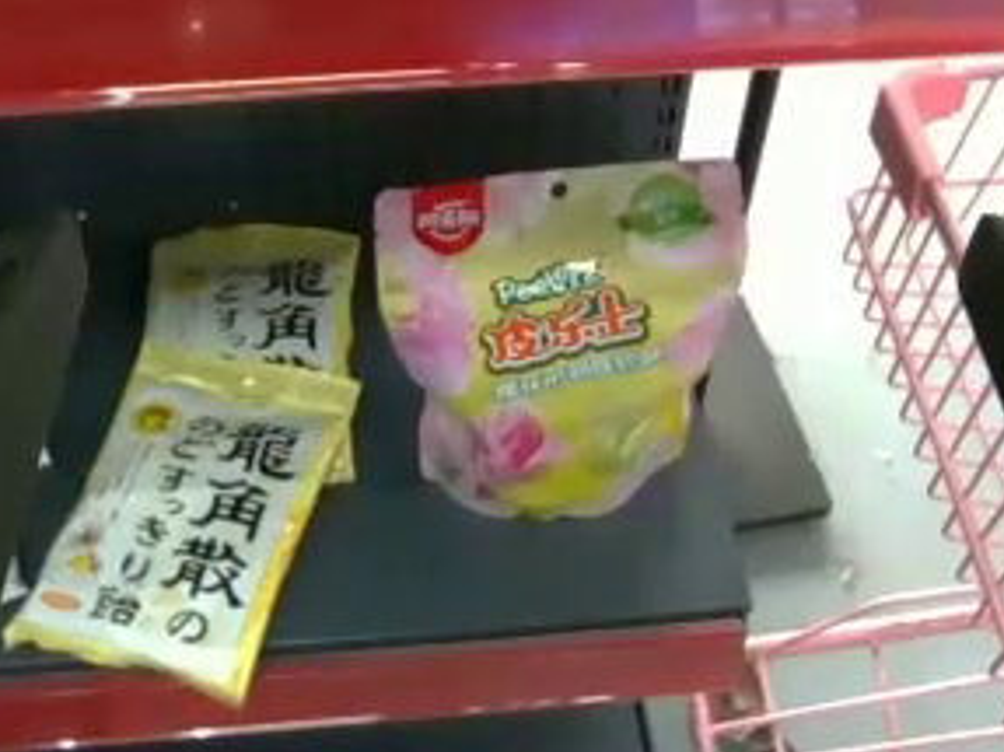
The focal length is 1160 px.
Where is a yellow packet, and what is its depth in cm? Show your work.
Location: (173, 547)
Opposite edges: (126, 662), (238, 364)
Apparent span = sqrt((238 - 126)**2 + (662 - 364)**2) = 318 px
Actual span ~ 17.8 cm
Distance from the camera = focal length * actual span / apparent span = 1160 * 17.8 / 318 = 64.9 cm
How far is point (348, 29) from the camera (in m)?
0.273
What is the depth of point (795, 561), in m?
1.189
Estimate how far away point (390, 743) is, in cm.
93.5
